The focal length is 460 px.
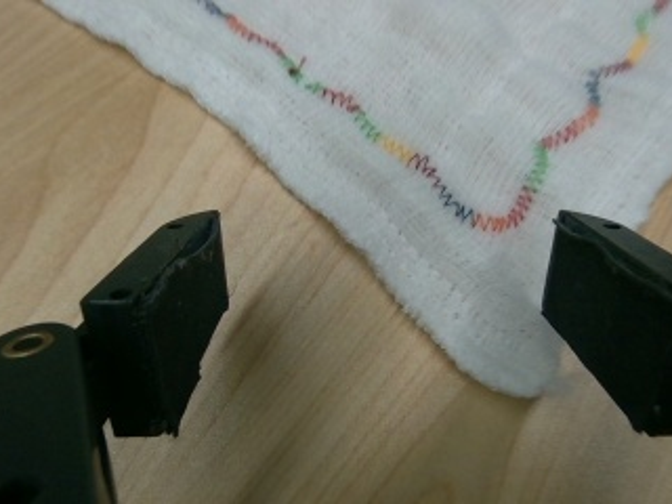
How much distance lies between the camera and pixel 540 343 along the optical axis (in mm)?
106

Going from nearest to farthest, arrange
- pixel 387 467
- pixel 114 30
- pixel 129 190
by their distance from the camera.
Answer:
pixel 387 467 < pixel 129 190 < pixel 114 30

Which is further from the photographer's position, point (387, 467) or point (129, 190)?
point (129, 190)

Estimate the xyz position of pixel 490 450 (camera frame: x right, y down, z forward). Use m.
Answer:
(0.034, 0.043, 0.097)

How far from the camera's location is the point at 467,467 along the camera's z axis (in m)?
0.096

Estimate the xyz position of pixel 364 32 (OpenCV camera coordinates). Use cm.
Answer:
(0.9, -6.9, 14.2)

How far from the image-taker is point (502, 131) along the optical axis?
0.128 m

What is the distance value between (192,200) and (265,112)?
0.033 m

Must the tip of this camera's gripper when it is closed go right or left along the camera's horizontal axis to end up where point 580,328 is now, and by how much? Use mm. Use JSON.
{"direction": "right", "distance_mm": 31}

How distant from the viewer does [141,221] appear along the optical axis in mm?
119

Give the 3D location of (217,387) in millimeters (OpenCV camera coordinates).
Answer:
(-27, 31, 103)

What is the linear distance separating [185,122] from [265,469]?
3.71 inches

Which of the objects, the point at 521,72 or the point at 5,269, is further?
the point at 521,72

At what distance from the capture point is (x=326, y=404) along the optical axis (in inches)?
4.00

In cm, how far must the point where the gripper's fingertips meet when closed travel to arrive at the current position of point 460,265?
1.7

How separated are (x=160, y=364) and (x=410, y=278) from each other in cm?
6.3

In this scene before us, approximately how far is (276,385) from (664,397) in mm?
73

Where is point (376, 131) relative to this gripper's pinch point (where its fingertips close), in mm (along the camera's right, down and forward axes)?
(-3, -41, 16)

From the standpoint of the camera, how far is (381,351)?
106 mm

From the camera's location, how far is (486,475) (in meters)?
0.096

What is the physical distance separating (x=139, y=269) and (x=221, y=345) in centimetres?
3.8

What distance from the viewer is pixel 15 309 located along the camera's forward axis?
0.111 meters

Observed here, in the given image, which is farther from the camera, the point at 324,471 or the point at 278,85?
the point at 278,85

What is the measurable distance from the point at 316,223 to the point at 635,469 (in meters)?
0.092

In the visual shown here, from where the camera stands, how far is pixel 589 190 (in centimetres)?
12.0

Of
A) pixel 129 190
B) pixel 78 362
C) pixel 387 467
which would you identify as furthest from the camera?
pixel 129 190

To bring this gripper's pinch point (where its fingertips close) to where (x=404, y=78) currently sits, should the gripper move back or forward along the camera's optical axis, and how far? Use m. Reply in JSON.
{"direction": "forward", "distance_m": 0.024}
